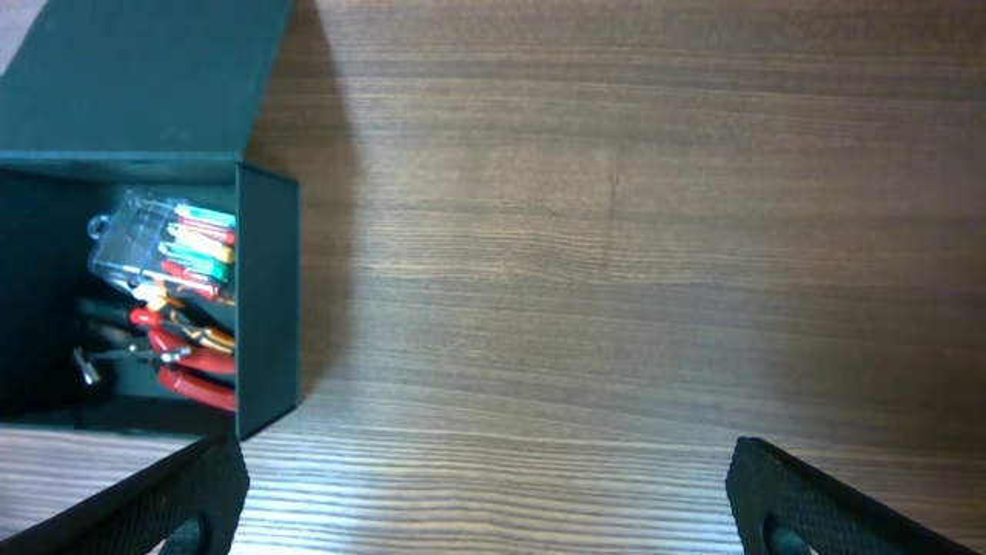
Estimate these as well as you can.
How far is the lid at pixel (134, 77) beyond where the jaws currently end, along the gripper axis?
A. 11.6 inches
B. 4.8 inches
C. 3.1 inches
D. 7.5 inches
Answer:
A
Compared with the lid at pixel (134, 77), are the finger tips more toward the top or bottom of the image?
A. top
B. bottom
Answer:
B
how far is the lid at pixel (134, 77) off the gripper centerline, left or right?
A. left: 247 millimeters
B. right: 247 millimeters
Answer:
A
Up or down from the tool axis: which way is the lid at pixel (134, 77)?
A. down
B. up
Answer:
B
